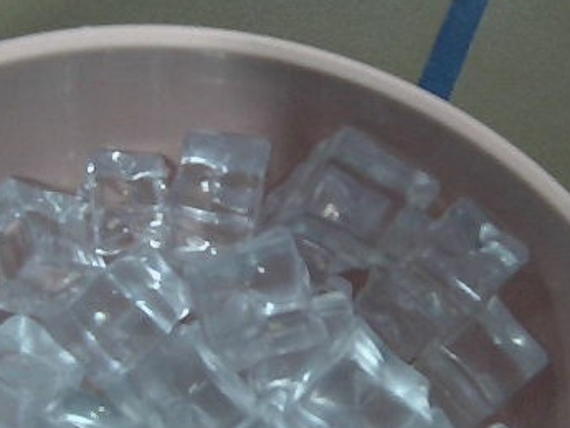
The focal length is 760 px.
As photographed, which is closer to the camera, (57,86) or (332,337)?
(57,86)

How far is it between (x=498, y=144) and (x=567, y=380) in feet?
0.219

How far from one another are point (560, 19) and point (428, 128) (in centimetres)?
11.4

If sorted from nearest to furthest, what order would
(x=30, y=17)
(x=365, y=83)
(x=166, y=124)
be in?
(x=365, y=83) < (x=166, y=124) < (x=30, y=17)

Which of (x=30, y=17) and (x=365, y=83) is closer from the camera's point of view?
(x=365, y=83)

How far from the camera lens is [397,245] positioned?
0.161 metres

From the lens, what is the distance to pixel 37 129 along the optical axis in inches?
6.06

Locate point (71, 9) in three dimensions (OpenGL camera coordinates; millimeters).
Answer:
(-60, 58, -217)

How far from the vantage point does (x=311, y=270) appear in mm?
167

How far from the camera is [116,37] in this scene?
0.401 feet

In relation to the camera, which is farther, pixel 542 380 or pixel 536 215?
pixel 542 380

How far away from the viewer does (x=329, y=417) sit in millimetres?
162

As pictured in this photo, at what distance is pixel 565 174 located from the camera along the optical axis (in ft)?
0.731

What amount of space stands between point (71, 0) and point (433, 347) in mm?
138

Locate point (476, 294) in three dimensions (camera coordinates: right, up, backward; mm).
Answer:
(41, -17, -161)

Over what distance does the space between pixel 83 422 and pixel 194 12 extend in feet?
0.381

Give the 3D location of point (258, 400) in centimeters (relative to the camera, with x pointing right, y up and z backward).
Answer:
(-0.6, -4.0, -16.4)

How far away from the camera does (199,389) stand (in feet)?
0.544

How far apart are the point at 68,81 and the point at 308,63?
4.3 cm

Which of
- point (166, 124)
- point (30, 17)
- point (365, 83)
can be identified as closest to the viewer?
point (365, 83)

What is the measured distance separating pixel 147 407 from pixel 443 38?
131mm

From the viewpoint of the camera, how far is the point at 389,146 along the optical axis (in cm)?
15.0

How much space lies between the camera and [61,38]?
122 mm
